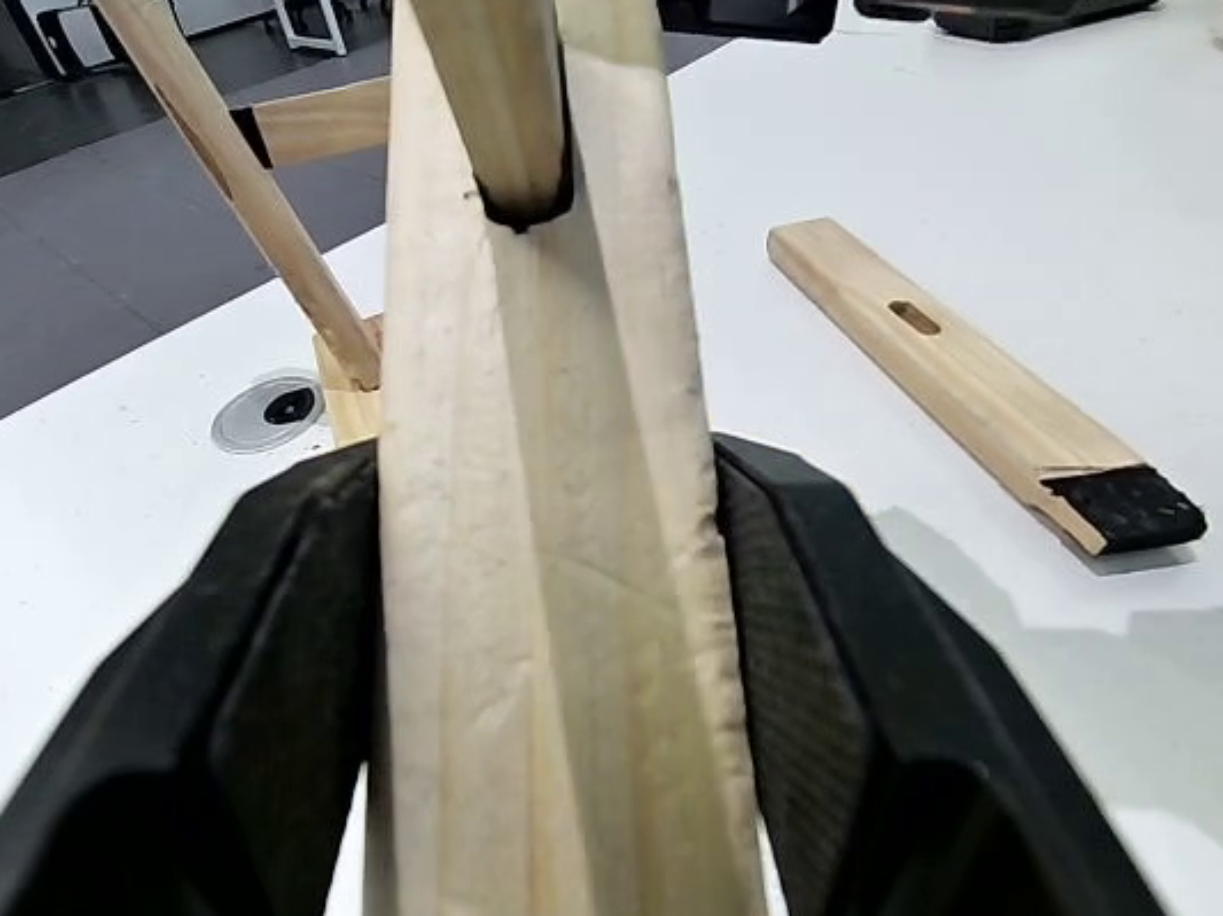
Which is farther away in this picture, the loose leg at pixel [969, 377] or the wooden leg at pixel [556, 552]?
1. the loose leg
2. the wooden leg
1.
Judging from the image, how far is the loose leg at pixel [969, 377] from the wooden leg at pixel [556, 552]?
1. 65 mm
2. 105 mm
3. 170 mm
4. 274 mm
4.
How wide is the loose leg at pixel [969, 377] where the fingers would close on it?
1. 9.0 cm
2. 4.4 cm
2.
